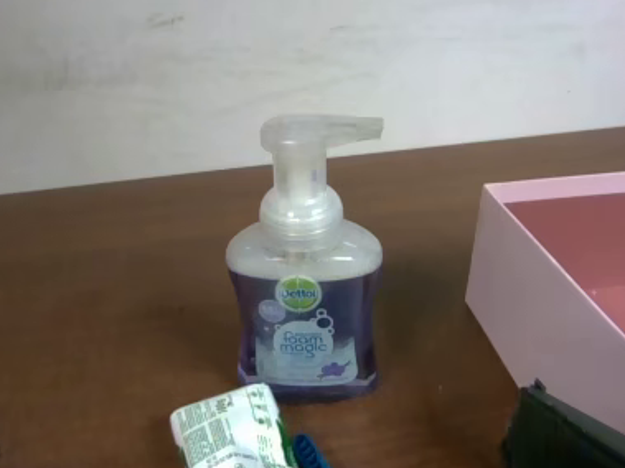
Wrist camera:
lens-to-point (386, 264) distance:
0.44 metres
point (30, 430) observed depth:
0.30 metres
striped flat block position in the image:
striped flat block not found
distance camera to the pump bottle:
0.27 metres
